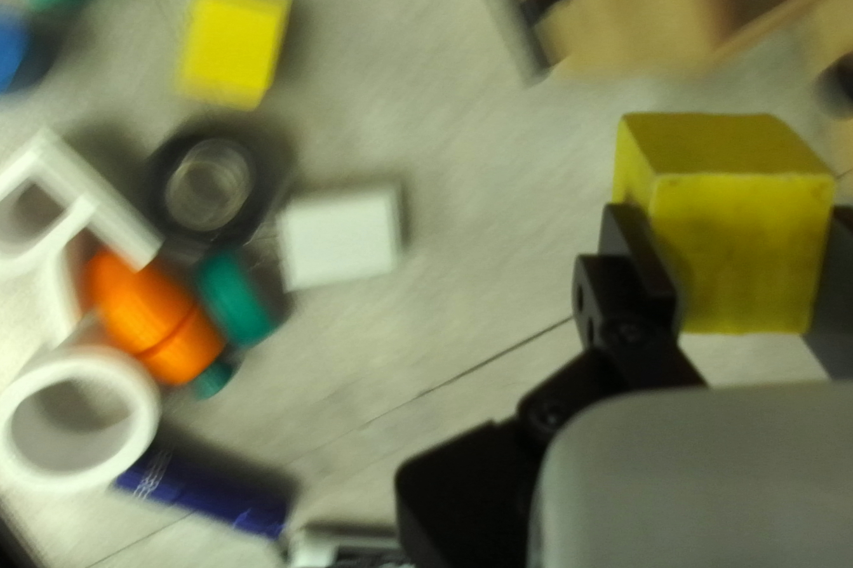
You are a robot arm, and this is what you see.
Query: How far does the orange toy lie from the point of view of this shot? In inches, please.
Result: 12 inches
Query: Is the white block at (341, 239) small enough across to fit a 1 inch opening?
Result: no
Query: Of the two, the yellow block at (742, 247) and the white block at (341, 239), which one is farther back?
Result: the white block
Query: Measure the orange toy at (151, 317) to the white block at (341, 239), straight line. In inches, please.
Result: 4 inches
